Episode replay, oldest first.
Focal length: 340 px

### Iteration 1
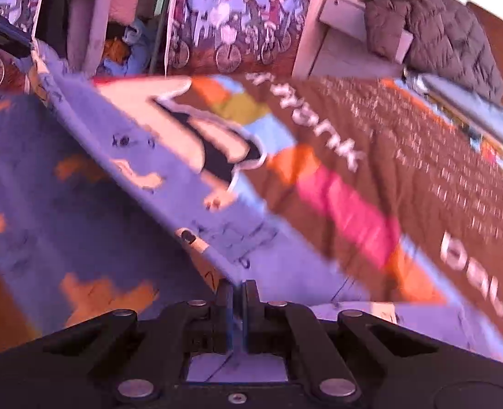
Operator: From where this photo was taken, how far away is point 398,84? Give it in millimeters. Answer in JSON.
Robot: {"value_mm": 1157}
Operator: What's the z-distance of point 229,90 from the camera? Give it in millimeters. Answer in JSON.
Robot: {"value_mm": 525}
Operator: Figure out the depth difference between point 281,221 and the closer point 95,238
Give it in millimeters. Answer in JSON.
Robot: {"value_mm": 117}
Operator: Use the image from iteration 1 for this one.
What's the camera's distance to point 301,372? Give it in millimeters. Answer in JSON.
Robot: {"value_mm": 65}
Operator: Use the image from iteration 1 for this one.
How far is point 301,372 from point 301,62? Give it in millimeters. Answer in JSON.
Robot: {"value_mm": 1606}

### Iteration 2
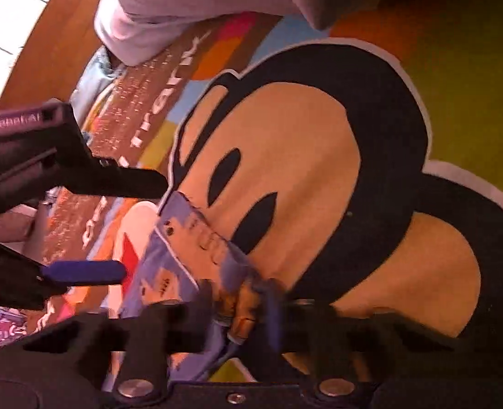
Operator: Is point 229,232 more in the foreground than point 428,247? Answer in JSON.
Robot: {"value": false}
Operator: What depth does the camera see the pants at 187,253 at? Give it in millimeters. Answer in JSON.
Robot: {"value_mm": 208}
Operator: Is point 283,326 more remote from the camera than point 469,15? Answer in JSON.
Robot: {"value": false}
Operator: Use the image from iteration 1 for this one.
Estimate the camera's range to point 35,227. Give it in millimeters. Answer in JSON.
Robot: {"value_mm": 221}
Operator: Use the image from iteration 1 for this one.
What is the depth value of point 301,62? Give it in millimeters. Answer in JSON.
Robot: {"value_mm": 1495}
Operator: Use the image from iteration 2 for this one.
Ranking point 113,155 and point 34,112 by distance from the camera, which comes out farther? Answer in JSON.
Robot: {"value": "point 113,155"}
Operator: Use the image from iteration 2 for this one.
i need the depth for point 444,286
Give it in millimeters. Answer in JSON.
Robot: {"value_mm": 96}
